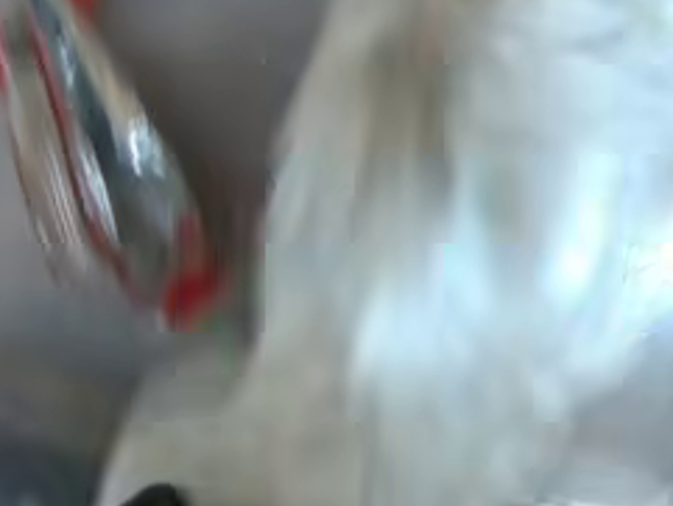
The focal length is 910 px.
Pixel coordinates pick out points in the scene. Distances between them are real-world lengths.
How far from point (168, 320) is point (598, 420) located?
12.8cm

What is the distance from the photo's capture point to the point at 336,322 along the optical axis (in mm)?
249

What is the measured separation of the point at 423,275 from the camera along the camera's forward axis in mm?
246

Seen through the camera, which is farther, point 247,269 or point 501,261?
point 247,269

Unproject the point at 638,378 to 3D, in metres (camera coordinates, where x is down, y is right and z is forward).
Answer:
(0.035, 0.085, 0.247)

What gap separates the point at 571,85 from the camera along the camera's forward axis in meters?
0.24

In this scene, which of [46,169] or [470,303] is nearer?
[470,303]

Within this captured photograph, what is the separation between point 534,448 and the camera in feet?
0.82

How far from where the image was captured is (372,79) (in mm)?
249

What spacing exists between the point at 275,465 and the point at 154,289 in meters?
0.06

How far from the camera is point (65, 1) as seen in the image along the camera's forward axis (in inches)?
10.20

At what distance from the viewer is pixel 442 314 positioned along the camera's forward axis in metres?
0.25

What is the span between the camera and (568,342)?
248mm

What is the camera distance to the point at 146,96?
10.74 inches

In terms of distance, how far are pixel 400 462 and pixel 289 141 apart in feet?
0.31

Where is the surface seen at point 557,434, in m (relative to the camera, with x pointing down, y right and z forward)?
(0.051, 0.062, 0.250)

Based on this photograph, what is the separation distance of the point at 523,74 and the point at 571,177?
3.1 centimetres

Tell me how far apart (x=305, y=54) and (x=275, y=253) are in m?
0.06

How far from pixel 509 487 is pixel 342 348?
6.1 centimetres

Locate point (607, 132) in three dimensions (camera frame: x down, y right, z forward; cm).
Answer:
(-3.3, 7.6, 24.5)

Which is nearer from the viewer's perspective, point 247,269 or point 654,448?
point 654,448
